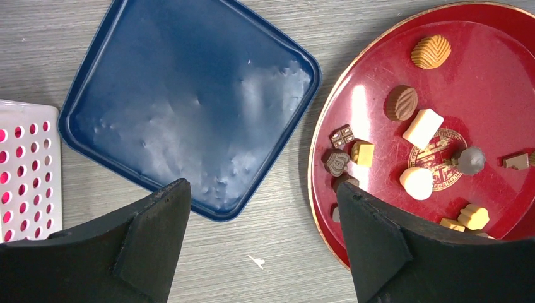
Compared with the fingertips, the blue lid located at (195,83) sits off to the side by 6.4 cm to the left.
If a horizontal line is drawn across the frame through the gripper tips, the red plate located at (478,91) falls above it.
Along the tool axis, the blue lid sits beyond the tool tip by 12.9 cm.
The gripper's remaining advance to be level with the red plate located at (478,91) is 14.9 cm.
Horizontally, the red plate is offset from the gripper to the right.
